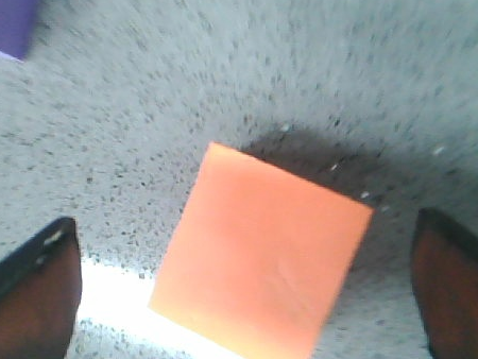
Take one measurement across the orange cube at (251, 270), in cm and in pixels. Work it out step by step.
Real size ~ 6.0 cm
Edge pixels: (220, 344), (293, 175)
Size in the image = sqrt((293 - 220)**2 + (344 - 175)**2) = 184 px
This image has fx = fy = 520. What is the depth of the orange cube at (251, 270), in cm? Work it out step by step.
Depth = focal length * real size / size in the image = 520 * 6.0 / 184 = 17.0 cm
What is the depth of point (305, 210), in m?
0.17
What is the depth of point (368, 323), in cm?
22.3
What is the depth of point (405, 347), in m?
0.22
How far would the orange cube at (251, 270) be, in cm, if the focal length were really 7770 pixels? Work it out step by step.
Depth = focal length * real size / size in the image = 7770 * 6.0 / 184 = 253.4 cm
